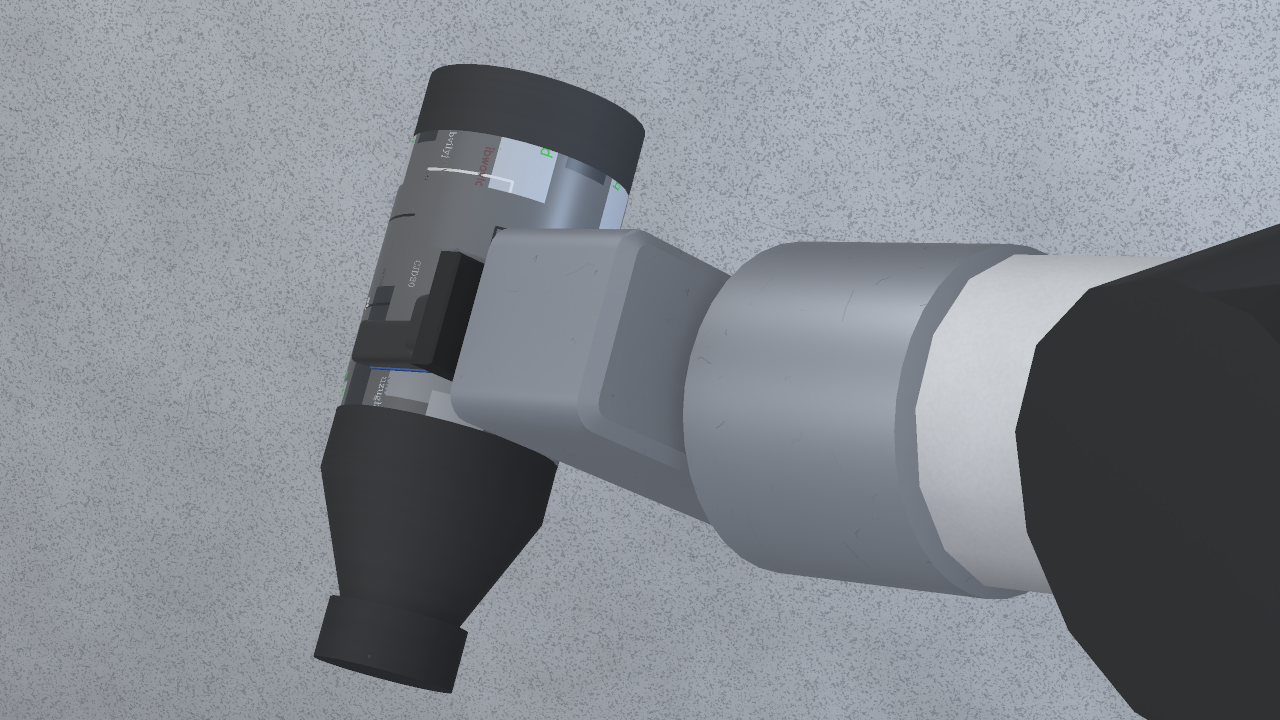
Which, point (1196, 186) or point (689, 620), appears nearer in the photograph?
point (1196, 186)

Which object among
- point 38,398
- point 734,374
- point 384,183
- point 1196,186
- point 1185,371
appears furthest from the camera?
point 38,398

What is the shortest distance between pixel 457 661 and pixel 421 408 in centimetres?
5.4

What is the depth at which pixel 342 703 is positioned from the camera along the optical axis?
4.164 ft

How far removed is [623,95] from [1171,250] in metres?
0.221

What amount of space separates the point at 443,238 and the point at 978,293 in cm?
14.5

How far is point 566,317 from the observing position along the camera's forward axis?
1.659 feet

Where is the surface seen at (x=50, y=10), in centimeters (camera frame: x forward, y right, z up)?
(116.5, -24.5, 14.5)

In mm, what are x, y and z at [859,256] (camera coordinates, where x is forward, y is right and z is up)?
(502, 39, 19)

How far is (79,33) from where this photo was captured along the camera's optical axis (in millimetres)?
1165

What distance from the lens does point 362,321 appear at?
22.77 inches

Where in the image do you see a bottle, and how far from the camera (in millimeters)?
(401, 431), 573 millimeters

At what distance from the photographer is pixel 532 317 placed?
512 mm

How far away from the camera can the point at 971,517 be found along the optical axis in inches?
18.47

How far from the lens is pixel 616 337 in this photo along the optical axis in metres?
0.500

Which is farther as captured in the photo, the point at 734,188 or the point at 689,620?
the point at 689,620

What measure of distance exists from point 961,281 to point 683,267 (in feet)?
0.184

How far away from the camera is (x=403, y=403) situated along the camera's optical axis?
1.885 ft
